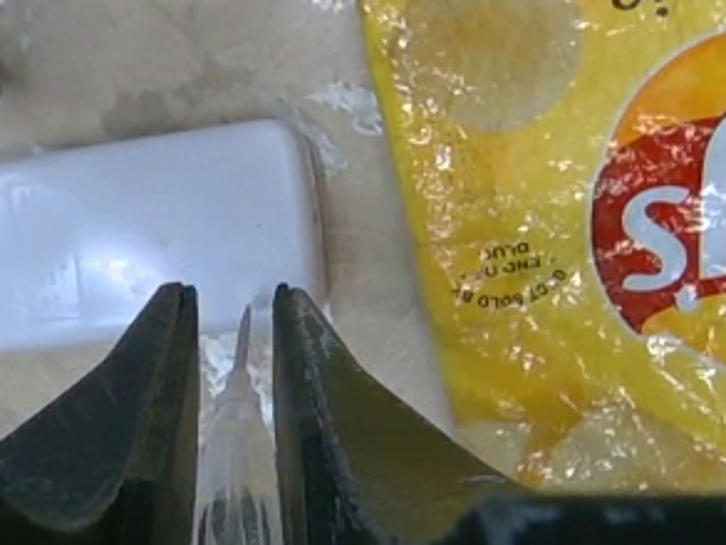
Could you estimate how far the spot at pixel [55, 23] is from the camera? Report lengths in centimetres. Number only.
27.2
Work out how far the spot at pixel [80, 58] is from the camera's viewpoint. Report lengths in centimetres. Number only.
27.1
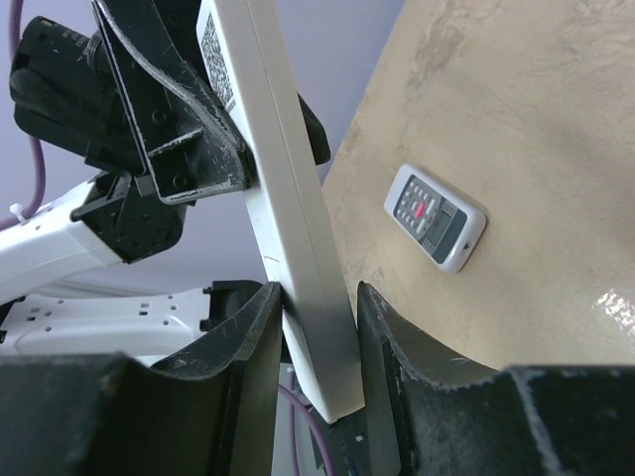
Could you estimate how far the spot at pixel [375, 131] is from the camera? Report lengths in centimetres. Number only.
50.4
Work out how far the spot at pixel [32, 74] is from the camera's viewpoint. Report lengths in centimetres. Number only.
21.9
